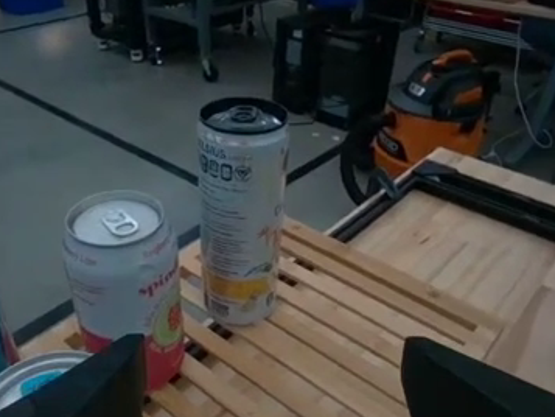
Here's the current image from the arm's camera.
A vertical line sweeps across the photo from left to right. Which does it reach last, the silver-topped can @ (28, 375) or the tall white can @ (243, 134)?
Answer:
The tall white can.
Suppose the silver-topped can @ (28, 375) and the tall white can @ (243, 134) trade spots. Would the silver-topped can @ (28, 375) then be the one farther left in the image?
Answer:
No.
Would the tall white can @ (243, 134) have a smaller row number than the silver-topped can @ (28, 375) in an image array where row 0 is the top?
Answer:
Yes.
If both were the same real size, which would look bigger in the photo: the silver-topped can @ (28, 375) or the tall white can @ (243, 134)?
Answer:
The silver-topped can.
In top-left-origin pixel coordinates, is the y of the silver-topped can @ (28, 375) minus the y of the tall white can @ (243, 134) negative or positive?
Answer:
Positive.
